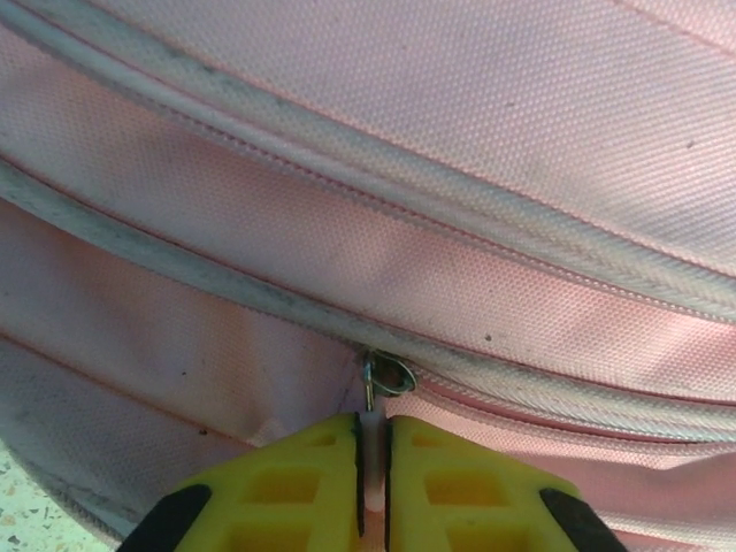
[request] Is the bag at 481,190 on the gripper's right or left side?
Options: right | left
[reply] right
